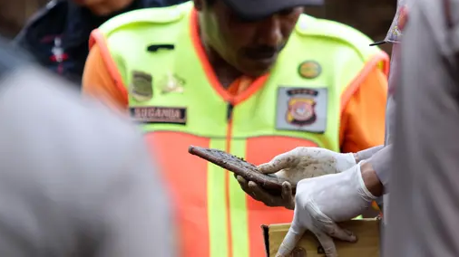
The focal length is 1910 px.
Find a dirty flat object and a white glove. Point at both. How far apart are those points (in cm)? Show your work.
Dirty flat object: pixel (239, 167), depth ≈ 247.8 cm
White glove: pixel (307, 164), depth ≈ 255.1 cm
Offset across the image ≈ 9.0 cm
Depth offset = 255.1 - 247.8 = 7.3 cm
Distance = √(offset across the image² + depth offset²) = √(9.0² + 7.3²) = 11.6 cm
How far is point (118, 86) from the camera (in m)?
2.765
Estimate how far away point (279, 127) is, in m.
2.711
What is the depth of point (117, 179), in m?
1.623
